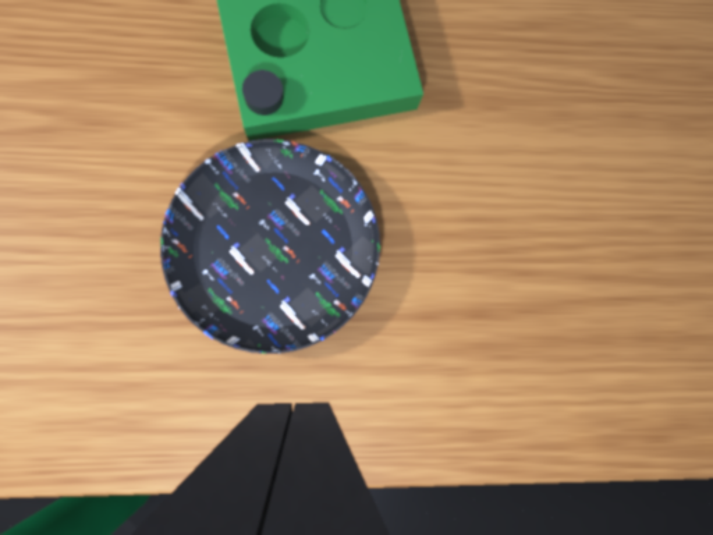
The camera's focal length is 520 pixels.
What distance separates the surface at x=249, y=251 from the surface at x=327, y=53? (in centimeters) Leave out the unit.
16
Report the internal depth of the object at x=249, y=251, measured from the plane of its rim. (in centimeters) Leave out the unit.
2
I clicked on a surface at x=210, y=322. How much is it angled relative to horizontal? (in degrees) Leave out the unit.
47
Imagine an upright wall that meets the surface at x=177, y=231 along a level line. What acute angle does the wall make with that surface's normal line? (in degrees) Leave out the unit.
45
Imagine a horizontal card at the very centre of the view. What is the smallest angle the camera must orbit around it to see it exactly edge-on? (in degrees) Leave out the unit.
81
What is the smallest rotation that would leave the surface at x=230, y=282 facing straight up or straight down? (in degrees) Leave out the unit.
0
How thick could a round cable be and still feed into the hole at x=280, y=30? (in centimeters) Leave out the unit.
5
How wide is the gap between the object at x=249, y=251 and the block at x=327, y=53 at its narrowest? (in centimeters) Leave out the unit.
1
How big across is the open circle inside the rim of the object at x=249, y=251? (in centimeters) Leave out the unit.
16
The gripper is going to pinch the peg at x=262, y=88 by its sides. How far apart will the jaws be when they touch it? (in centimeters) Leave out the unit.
3
